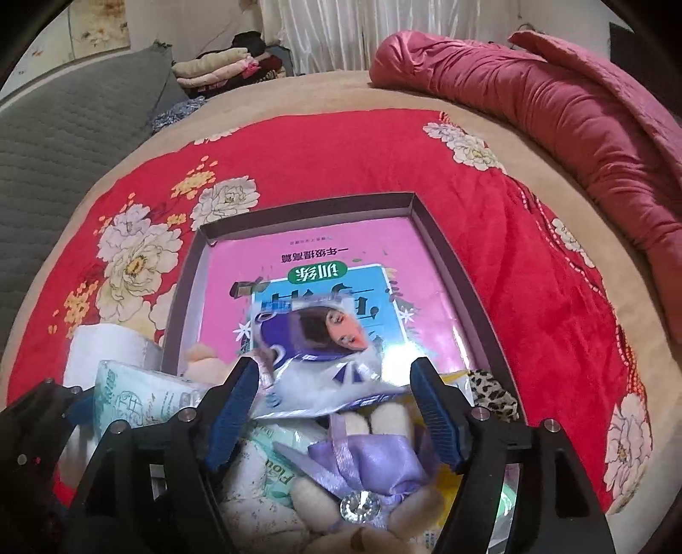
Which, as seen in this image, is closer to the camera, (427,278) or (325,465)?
(325,465)

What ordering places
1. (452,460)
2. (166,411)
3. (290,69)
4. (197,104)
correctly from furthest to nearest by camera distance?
(290,69), (197,104), (166,411), (452,460)

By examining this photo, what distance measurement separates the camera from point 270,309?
0.684ft

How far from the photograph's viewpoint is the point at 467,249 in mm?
231

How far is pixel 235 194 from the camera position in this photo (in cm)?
33.8

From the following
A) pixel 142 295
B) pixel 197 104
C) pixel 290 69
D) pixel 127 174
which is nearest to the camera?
pixel 142 295

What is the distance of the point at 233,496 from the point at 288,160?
1.376 ft

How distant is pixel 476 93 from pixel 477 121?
0.432ft

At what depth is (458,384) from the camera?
104 millimetres

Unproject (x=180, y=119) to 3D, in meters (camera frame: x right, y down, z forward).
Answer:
(-0.775, -0.860, 0.924)

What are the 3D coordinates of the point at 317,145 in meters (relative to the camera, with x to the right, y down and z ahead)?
(-0.032, -0.247, 0.396)

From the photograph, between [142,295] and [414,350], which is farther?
[142,295]

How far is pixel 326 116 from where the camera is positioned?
47.4 cm

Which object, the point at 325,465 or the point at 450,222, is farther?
the point at 450,222

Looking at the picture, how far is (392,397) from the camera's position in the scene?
117mm

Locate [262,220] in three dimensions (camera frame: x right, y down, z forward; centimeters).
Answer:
(-7.5, -7.2, 25.1)

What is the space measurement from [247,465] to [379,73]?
3.593 ft

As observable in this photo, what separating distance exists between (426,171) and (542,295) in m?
0.232

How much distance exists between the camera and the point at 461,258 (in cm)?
22.6

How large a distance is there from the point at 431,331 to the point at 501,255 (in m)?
0.116

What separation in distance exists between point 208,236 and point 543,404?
33.4 cm

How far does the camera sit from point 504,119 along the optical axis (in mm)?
517

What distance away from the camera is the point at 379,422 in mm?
109
